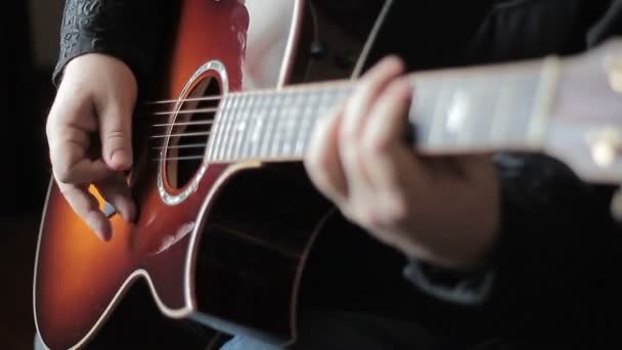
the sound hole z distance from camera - 93 cm
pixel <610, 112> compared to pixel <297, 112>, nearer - Pixel <610, 112>
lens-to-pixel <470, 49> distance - 84 cm
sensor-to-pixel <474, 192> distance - 67 cm
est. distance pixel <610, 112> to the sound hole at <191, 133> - 42 cm
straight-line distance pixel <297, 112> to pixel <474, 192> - 14 cm
